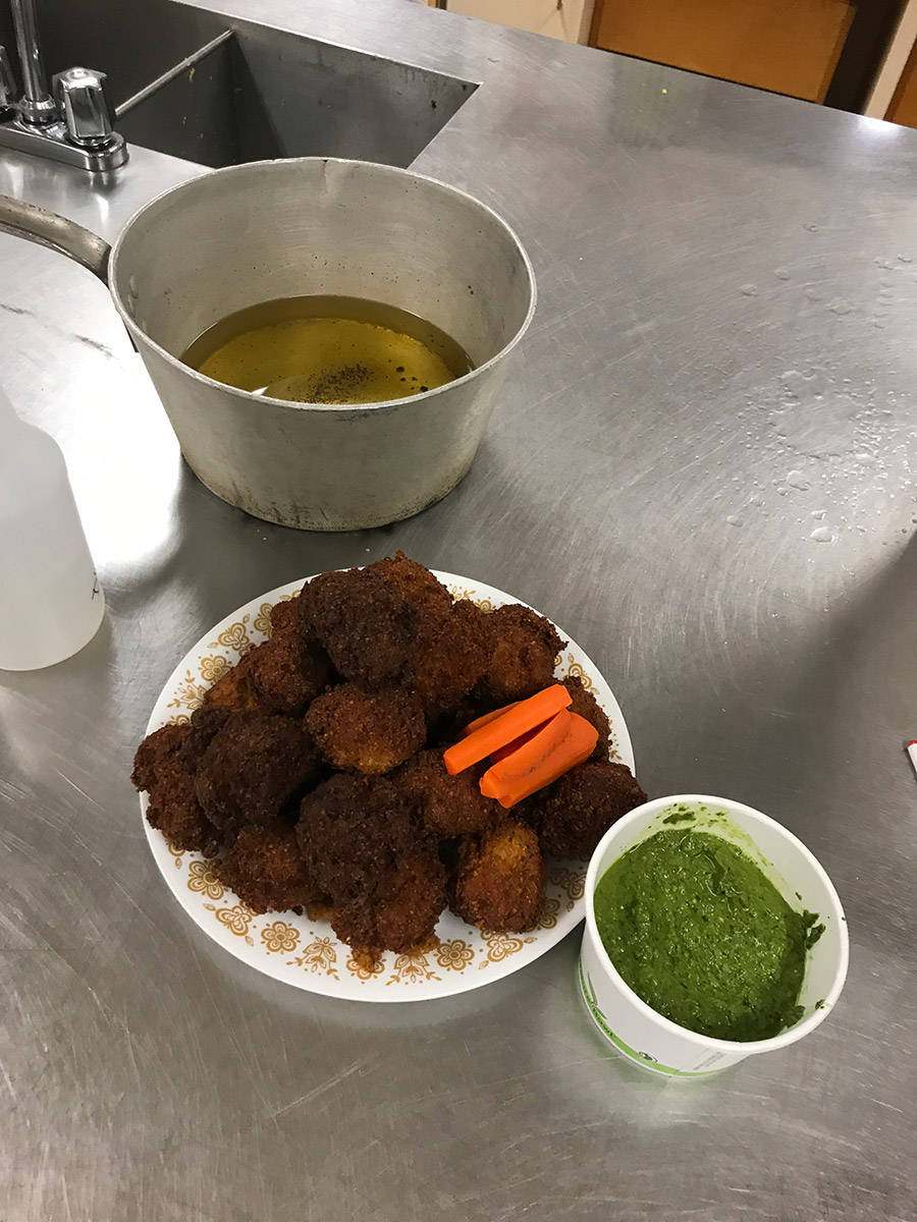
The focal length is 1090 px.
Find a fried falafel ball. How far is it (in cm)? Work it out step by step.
Position in the image: (172, 790)
Opposite edges: (153, 731), (195, 851)
Size in pixels = √((195 − 153)² + (851 − 731)²) = 127 px
Actual size ≈ 6.6 cm
Distance from the camera = focal length × actual size ÷ size in pixels = 1090 × 6.6 ÷ 127 = 56.6 cm
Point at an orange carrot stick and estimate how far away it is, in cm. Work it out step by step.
Position in the image: (506, 727)
Opposite edges: (446, 765), (567, 690)
Size in pixels = √((567 − 446)² + (765 − 690)²) = 142 px
Actual size ≈ 7.4 cm
Distance from the camera = focal length × actual size ÷ size in pixels = 1090 × 7.4 ÷ 142 = 56.8 cm
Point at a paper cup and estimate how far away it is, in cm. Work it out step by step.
Position in the image: (789, 881)
Opposite edges: (637, 1062), (778, 825)
Size in pixels = √((778 − 637)² + (1062 − 825)²) = 276 px
Actual size ≈ 13.1 cm
Distance from the camera = focal length × actual size ÷ size in pixels = 1090 × 13.1 ÷ 276 = 51.7 cm
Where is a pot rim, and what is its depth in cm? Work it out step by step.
Position in the image: (320, 405)
Opposite edges: (108, 274), (537, 299)
Size in pixels = √((537 − 108)² + (299 − 274)²) = 430 px
Actual size ≈ 23.8 cm
Distance from the camera = focal length × actual size ÷ size in pixels = 1090 × 23.8 ÷ 430 = 60.3 cm
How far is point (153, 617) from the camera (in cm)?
70.0
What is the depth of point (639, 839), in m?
0.535
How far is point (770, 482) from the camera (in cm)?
82.7
